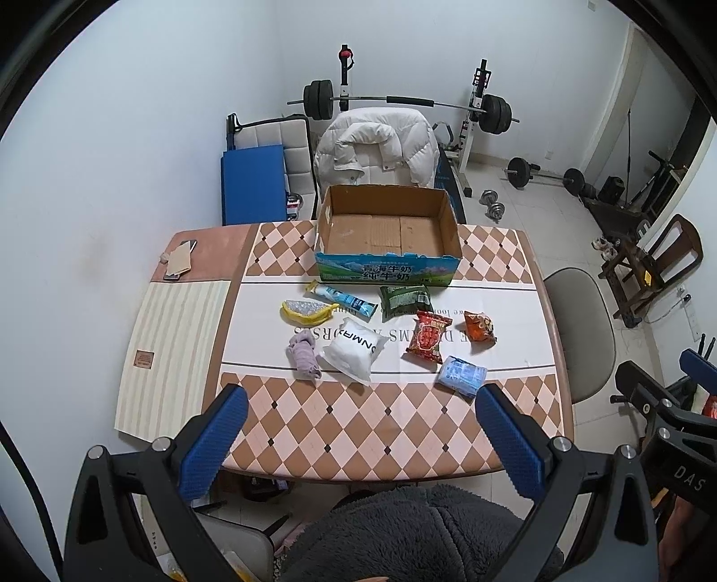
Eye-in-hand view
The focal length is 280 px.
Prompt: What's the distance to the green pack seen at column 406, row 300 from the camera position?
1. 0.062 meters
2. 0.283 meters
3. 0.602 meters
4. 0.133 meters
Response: 3. 0.602 meters

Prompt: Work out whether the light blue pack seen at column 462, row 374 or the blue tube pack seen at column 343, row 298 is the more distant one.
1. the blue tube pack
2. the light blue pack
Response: 1. the blue tube pack

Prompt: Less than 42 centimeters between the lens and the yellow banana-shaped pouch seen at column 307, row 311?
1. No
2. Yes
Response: 1. No

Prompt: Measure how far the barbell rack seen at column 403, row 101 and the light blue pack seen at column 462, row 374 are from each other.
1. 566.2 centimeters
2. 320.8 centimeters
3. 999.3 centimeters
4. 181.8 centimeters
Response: 4. 181.8 centimeters

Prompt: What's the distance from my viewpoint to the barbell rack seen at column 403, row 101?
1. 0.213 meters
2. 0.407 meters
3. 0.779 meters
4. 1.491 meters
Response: 4. 1.491 meters

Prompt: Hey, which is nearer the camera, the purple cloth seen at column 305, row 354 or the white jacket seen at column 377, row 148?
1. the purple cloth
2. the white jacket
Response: 1. the purple cloth

